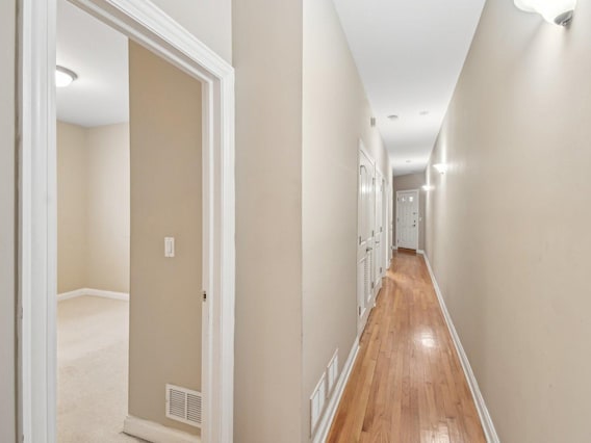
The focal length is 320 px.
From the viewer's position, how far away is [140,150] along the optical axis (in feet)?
6.21

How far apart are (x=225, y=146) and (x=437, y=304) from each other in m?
4.16

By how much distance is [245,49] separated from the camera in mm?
1612

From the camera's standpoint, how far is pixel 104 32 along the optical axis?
2.48 metres

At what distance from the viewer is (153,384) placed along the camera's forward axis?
1.90 meters

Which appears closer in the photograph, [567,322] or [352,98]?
[567,322]

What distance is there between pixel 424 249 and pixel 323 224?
8.56 meters

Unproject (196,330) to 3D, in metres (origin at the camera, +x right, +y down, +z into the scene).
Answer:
(-0.55, 0.60, 1.77)

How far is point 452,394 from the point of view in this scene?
231 cm

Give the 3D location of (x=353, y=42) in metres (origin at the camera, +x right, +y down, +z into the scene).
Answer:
(0.48, -1.50, 2.65)

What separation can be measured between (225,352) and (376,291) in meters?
3.65

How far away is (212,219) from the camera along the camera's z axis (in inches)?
61.5

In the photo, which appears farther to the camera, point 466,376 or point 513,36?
point 466,376

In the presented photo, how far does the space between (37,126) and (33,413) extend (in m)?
0.70

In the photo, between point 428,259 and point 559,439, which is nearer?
point 559,439

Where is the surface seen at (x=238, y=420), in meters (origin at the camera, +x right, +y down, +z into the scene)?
(-0.29, 1.02, 1.63)

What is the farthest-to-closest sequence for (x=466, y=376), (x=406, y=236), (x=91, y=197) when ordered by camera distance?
(x=406, y=236), (x=91, y=197), (x=466, y=376)

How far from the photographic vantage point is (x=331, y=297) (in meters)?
2.12

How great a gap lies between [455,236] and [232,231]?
8.46 feet

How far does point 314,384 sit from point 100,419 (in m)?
1.49

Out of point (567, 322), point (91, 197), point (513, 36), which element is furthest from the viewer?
point (91, 197)

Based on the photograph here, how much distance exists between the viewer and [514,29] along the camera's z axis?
4.91ft

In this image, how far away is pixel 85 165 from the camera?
5195mm
